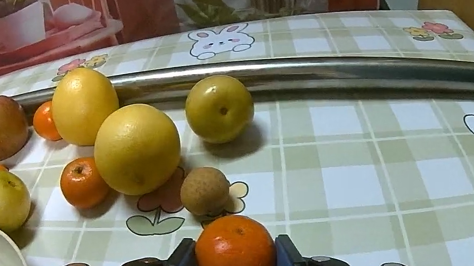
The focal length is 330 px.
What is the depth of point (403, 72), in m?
0.24
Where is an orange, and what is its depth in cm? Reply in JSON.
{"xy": [234, 248], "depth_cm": 12.4}
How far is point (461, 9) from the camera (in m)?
0.36
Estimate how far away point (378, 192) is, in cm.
19.2
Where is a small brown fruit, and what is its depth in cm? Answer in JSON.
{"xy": [204, 188], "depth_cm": 18.6}
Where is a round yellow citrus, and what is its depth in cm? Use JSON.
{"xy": [138, 144], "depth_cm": 18.9}
